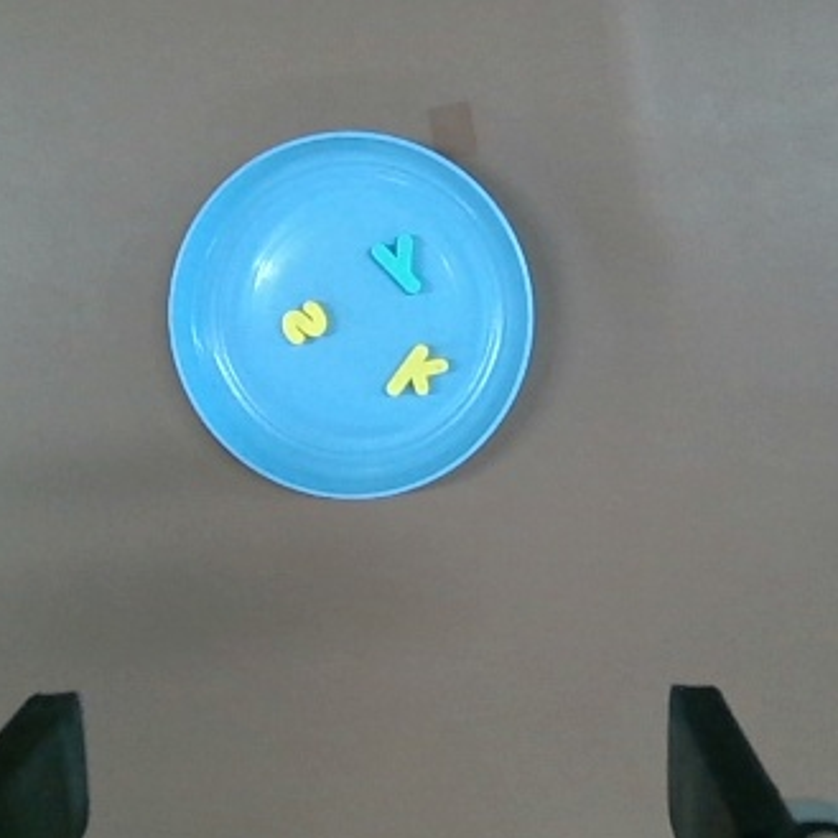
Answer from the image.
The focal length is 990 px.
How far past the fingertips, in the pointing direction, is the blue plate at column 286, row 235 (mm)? 393
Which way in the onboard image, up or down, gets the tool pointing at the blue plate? up
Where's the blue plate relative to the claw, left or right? left
